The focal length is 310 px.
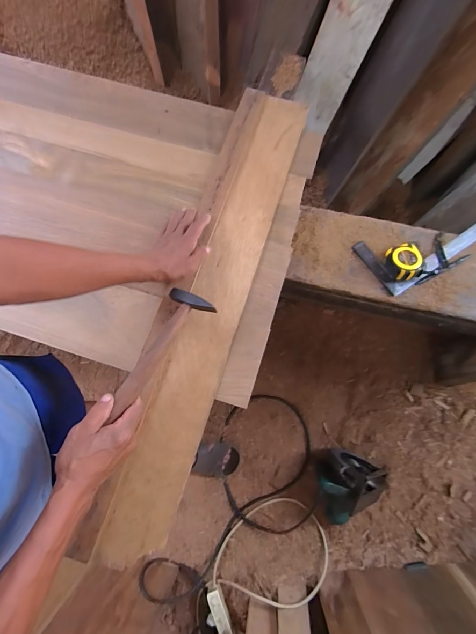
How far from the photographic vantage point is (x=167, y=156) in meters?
0.65

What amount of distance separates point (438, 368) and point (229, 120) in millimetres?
1062

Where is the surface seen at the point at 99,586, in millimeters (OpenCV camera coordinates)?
(-412, 804, 924)

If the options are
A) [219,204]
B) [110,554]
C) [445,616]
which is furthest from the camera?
[445,616]

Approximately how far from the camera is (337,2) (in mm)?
687

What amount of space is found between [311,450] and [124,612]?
72.7cm

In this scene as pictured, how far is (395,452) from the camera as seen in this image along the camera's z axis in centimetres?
112.0

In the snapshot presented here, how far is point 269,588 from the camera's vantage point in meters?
0.98

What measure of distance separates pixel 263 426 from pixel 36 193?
976 mm

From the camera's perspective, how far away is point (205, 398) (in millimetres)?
525

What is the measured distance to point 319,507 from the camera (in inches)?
40.36

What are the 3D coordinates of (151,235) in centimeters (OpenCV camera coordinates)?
(-17.0, -16.0, 60.9)

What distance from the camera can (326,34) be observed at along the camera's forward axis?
2.405 feet

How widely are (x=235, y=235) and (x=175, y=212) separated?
0.418ft

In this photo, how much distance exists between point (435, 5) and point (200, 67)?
673mm

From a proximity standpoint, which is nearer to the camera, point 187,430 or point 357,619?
point 187,430

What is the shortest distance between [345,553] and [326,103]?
137.9cm

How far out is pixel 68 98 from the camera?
26.89 inches

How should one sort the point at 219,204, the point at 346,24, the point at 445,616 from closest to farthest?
the point at 219,204, the point at 346,24, the point at 445,616

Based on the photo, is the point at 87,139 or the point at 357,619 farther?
the point at 357,619

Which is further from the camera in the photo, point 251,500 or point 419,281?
point 251,500

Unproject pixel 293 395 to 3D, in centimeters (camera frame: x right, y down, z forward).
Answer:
(21.0, 29.6, 117.5)

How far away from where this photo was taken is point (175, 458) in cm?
49.8
